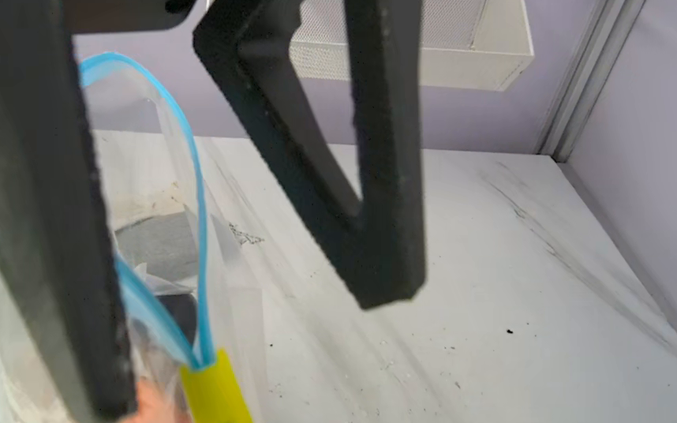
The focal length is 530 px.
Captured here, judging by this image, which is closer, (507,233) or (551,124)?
(507,233)

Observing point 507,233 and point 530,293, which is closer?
point 530,293

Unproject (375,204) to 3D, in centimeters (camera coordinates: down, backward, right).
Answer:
(-0.1, -9.3, 0.5)

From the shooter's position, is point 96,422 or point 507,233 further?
point 507,233

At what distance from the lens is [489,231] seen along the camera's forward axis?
64.8cm

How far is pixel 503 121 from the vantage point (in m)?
0.786

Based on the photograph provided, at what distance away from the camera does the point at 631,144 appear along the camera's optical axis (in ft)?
2.289

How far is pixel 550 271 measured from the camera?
0.617m

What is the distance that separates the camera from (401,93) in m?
0.086

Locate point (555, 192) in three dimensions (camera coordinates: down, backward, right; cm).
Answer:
(-2.6, -72.5, 25.7)

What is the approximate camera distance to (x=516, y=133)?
2.634 ft

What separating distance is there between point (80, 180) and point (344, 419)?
42.3 centimetres

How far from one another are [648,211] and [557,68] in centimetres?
19.9

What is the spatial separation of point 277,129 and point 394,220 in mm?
35

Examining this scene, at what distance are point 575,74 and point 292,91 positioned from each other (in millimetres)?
714

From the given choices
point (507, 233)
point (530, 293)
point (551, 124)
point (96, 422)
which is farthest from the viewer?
point (551, 124)

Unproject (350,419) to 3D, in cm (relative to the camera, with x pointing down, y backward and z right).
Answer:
(15.2, -44.8, 0.4)

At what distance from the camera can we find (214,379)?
88mm

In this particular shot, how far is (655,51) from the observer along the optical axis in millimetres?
669

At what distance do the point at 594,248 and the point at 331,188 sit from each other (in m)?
0.618

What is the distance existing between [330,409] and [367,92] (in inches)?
15.69

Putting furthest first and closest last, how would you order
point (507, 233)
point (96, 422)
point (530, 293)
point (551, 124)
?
point (551, 124), point (507, 233), point (530, 293), point (96, 422)

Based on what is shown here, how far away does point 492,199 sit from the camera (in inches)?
27.25
